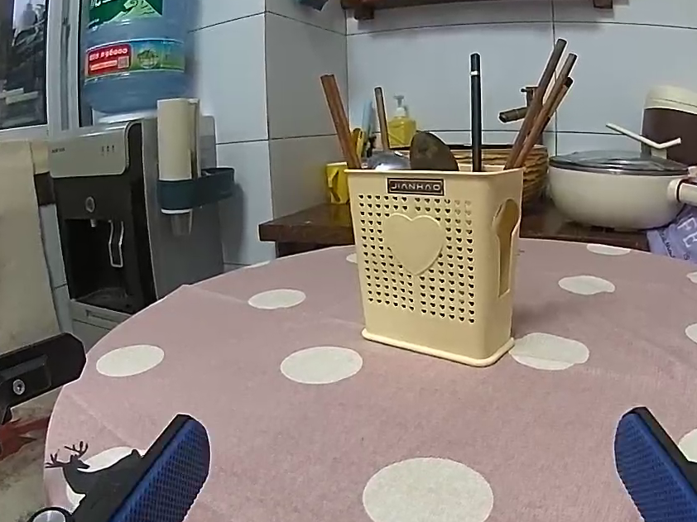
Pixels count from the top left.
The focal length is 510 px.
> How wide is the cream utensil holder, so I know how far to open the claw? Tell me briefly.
About 136 millimeters.
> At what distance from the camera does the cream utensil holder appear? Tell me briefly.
396 millimeters from the camera.
